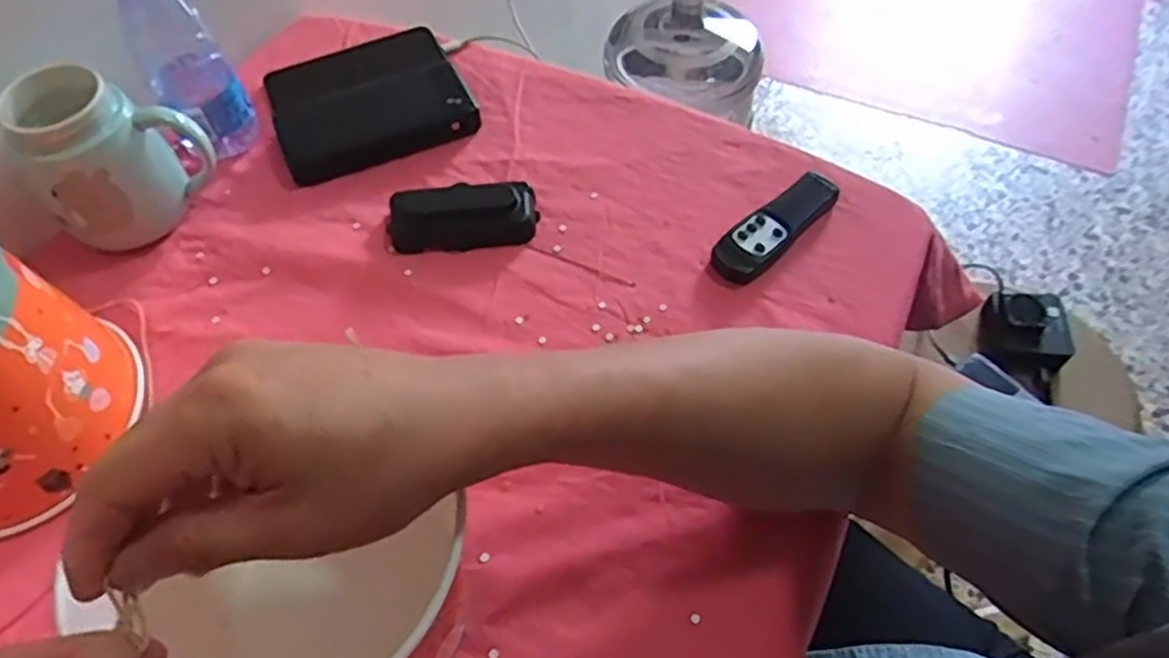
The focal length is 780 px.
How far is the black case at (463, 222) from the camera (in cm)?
58.2
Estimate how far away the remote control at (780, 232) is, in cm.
57.2
